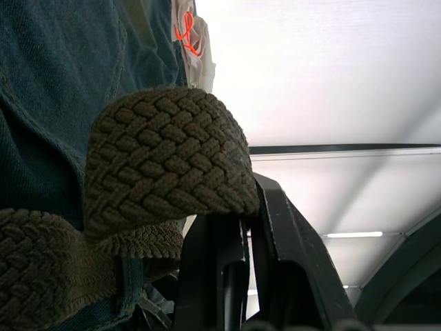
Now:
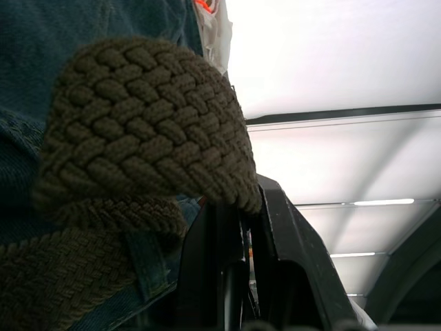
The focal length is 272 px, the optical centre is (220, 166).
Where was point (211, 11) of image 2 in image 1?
[197, 54]
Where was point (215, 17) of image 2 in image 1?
[200, 59]
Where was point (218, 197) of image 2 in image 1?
on the gripper
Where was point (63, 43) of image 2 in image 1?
[90, 92]
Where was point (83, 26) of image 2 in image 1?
[103, 79]
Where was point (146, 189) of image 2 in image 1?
on the gripper
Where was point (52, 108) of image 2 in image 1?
on the gripper
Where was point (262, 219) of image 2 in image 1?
on the gripper
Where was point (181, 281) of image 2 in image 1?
on the gripper
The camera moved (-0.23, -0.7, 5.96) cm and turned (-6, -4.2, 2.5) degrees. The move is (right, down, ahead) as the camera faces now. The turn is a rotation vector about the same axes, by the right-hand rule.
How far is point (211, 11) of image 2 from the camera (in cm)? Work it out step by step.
Match in image 1: (197, 54)
Lens distortion: small
Without the rotation = (197, 54) rotated by (6, 4.2, -2.5) degrees = (211, 20)
Shift in y = 20 − 11 = 9 px, too small to triangulate
Depth ≈ 60.2 cm
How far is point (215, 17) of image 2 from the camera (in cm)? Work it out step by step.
Match in image 1: (200, 59)
Lens distortion: small
Without the rotation = (200, 59) rotated by (6, 4.2, -2.5) degrees = (214, 26)
Shift in y = 26 − 17 = 9 px, too small to triangulate
Depth ≈ 63.5 cm
